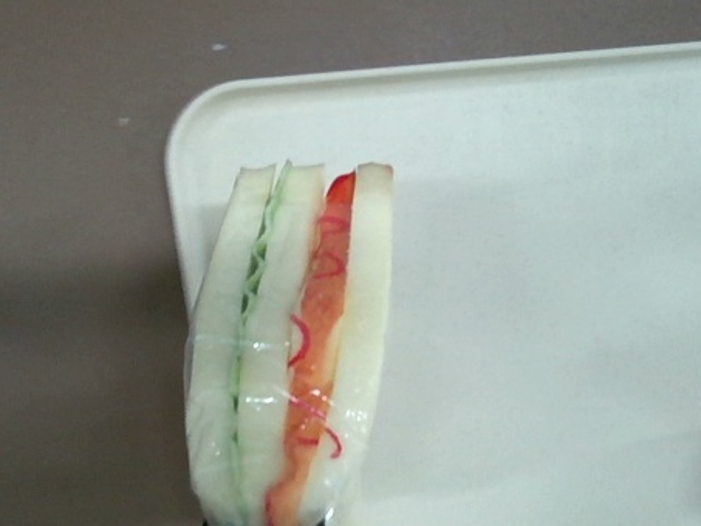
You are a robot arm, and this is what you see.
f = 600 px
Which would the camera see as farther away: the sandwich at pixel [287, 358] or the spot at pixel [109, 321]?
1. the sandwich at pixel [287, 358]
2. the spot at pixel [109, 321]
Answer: 2
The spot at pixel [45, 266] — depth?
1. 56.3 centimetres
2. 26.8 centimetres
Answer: 2
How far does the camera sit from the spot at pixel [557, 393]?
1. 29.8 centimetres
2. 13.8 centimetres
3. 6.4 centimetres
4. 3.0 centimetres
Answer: 1
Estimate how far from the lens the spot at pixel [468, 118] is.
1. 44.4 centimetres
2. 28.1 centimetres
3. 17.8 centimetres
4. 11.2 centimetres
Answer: 2
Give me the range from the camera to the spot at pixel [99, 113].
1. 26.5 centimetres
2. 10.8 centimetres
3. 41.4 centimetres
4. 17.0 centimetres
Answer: 1
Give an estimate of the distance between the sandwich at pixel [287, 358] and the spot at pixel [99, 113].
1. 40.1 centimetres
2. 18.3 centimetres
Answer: 2
